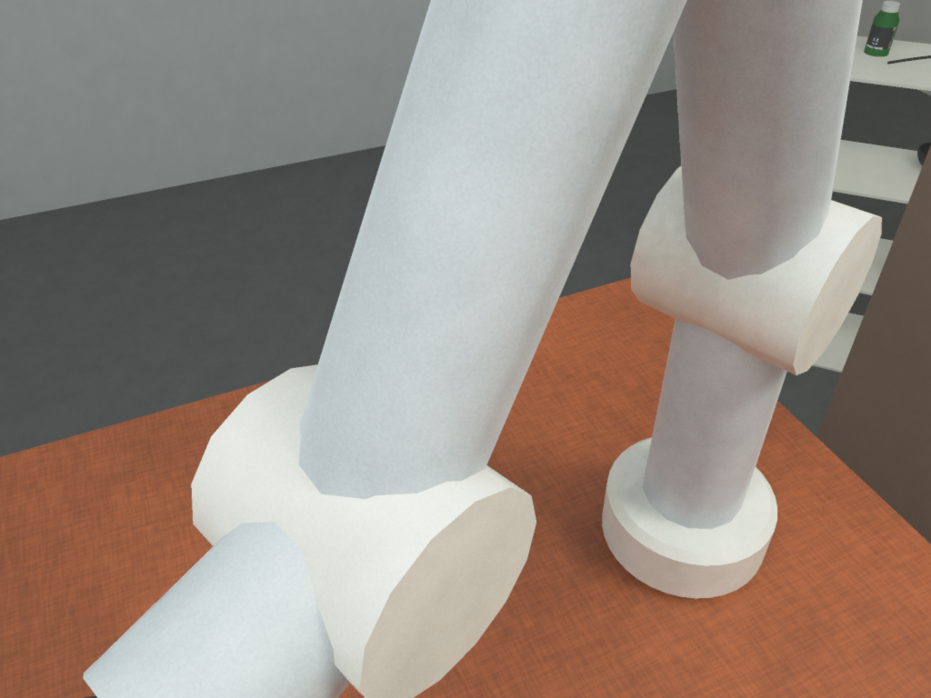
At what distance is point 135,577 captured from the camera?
400 millimetres

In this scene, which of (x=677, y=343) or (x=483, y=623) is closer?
(x=483, y=623)

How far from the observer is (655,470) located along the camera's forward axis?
37.3cm

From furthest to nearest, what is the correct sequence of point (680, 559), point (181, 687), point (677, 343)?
point (680, 559) → point (677, 343) → point (181, 687)

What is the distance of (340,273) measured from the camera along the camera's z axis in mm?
2245

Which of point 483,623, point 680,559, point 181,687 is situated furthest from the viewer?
point 680,559

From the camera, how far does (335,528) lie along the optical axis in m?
0.181

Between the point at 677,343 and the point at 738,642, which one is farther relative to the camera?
the point at 738,642

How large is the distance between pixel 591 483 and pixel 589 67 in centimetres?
32.7

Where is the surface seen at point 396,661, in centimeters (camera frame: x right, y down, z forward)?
(-1.6, 7.4, 18.7)

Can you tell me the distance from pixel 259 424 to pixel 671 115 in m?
3.064

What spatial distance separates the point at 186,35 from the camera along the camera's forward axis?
238.6cm

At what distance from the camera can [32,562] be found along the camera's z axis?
408 mm

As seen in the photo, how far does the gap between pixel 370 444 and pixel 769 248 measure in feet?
0.519

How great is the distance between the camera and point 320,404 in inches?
7.29

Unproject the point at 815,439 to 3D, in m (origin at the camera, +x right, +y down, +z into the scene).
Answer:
(0.205, 0.053, 0.464)

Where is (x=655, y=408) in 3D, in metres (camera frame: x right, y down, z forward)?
(0.117, 0.037, 0.486)

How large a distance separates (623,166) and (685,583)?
2.479m

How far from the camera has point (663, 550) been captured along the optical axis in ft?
1.209

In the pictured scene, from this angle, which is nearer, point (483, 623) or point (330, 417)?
point (330, 417)

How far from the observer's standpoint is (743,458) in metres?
0.346

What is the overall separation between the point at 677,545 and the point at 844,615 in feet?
0.296

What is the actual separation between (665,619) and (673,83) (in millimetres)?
3133
